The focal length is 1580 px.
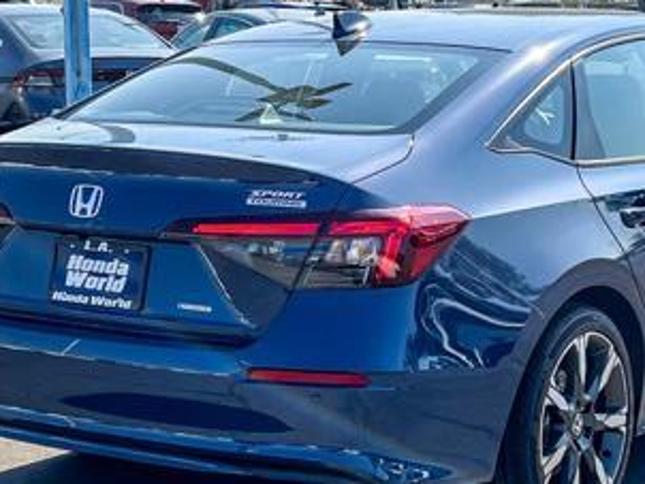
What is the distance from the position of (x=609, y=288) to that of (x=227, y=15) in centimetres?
1336

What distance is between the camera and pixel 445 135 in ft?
14.7

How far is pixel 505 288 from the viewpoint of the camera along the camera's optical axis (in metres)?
4.32

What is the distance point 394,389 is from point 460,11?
2.04 metres

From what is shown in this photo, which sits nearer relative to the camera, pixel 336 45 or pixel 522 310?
pixel 522 310

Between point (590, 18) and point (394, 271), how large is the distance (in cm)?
183

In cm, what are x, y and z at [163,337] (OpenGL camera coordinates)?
(-42, -26, -421)

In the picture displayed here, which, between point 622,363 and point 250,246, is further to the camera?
point 622,363

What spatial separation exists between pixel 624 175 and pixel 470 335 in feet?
3.41

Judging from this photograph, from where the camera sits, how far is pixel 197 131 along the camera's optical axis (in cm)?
464

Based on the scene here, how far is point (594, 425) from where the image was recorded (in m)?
4.77

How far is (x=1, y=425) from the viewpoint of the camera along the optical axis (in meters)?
4.54

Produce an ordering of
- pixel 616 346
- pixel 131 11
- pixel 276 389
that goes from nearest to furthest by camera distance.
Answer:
pixel 276 389, pixel 616 346, pixel 131 11

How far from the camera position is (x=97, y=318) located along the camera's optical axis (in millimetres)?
4327

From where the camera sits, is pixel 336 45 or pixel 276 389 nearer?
pixel 276 389

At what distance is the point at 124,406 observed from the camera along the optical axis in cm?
423

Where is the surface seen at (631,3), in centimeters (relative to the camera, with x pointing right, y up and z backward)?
(645, 501, -3274)

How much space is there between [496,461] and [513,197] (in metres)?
0.75

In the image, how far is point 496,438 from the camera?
4.33m

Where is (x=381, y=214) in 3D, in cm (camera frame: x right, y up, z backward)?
(15, 7, -407)

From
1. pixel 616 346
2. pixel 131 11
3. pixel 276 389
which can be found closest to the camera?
pixel 276 389

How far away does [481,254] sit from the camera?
4277 millimetres

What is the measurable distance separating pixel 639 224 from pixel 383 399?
1288mm
